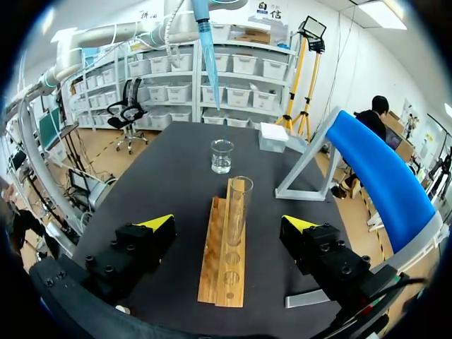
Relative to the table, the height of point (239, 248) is 8.5 cm.
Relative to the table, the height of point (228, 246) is 8.5 cm.
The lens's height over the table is 29.9 cm.
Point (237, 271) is 8.5 cm above the table.
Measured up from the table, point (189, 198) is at 0.0 cm.
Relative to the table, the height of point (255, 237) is 0.0 cm.
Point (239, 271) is 8.5 cm above the table.
